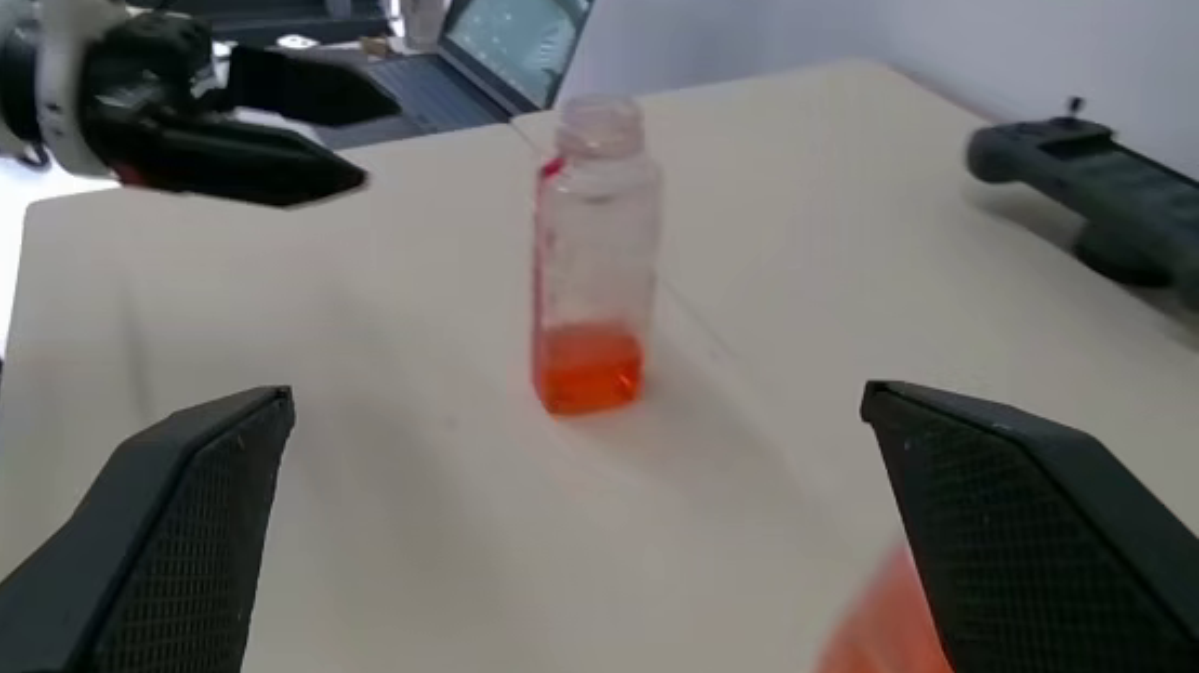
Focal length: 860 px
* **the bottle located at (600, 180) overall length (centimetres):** 15.4
